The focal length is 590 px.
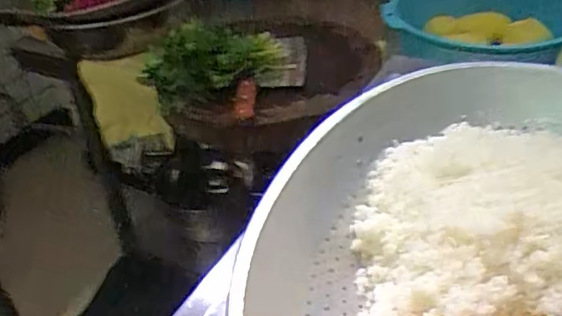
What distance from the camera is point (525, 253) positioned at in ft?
1.644

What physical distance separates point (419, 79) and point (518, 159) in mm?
148

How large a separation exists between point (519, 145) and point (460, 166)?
4.68 inches

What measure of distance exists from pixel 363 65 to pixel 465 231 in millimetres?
625

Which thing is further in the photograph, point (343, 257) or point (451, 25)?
point (451, 25)

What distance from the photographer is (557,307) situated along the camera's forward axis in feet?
1.581

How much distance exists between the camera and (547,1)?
1.038m

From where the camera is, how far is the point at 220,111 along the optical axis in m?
0.890

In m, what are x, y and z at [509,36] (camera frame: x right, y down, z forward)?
(0.403, -0.215, 1.042)

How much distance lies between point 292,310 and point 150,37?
24.12 inches

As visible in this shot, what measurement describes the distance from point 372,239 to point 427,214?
0.188 ft

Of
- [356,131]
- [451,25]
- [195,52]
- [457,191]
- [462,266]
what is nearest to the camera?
[462,266]

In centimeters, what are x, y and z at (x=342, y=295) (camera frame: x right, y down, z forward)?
(5.6, 12.6, 53.9)

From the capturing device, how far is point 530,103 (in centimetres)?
68.1

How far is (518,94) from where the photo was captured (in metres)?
0.685

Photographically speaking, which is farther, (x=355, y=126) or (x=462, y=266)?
(x=355, y=126)

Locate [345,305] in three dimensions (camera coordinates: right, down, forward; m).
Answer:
(0.059, 0.134, 0.536)

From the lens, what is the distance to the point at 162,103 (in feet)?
3.115

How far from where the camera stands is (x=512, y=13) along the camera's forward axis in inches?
42.35

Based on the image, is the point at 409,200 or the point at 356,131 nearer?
the point at 409,200

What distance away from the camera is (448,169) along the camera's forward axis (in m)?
0.581

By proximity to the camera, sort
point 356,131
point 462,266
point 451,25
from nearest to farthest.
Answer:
point 462,266, point 356,131, point 451,25

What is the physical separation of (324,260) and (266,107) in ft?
1.224
